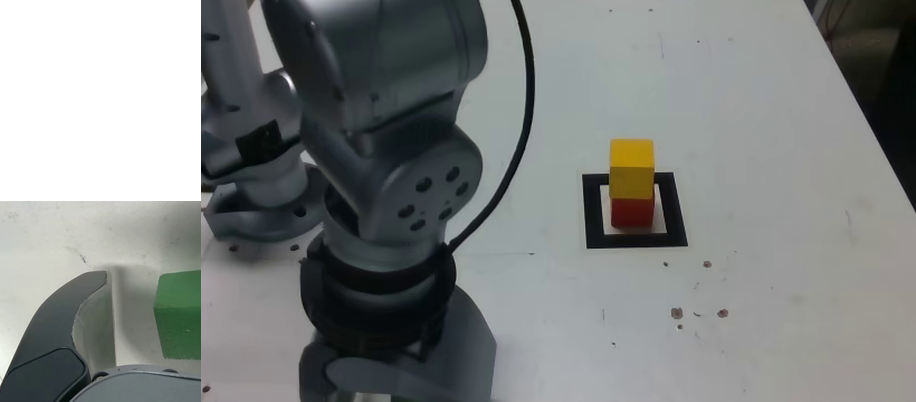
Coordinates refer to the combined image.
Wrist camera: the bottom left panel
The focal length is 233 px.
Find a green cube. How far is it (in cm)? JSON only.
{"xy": [193, 312], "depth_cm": 12.0}
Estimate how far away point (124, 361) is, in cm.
21.8
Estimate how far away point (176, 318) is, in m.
0.124
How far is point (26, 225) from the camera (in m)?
0.166
